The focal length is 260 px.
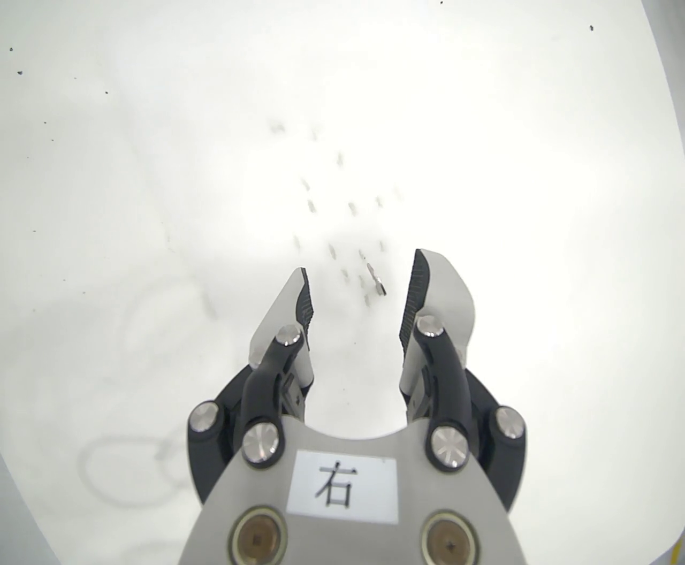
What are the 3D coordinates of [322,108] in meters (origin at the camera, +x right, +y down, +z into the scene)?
(-0.014, -0.099, 0.153)

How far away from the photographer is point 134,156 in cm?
14.1

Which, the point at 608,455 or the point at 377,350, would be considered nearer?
the point at 377,350

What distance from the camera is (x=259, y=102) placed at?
0.15 m

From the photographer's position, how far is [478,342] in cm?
17.1

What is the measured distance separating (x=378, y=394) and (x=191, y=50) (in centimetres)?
24.4

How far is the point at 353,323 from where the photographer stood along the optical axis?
0.16 m

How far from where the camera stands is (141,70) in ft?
0.46

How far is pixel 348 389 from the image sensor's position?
0.16 meters

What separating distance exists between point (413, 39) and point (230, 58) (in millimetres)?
117

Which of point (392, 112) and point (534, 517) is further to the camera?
point (534, 517)

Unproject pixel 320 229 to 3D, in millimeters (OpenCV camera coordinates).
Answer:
(-15, -25, 155)

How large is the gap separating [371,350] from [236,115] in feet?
0.54

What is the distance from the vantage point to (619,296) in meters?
0.19

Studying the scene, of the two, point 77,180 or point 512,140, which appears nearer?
point 77,180

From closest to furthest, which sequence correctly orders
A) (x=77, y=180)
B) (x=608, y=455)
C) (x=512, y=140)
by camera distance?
1. (x=77, y=180)
2. (x=512, y=140)
3. (x=608, y=455)

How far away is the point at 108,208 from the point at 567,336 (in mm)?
317

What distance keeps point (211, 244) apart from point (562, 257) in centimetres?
23.7

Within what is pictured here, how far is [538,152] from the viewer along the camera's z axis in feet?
0.57

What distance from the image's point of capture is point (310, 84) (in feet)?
0.50

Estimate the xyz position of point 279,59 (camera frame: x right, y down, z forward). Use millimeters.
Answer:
(-41, -128, 149)

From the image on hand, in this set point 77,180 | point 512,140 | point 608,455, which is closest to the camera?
point 77,180
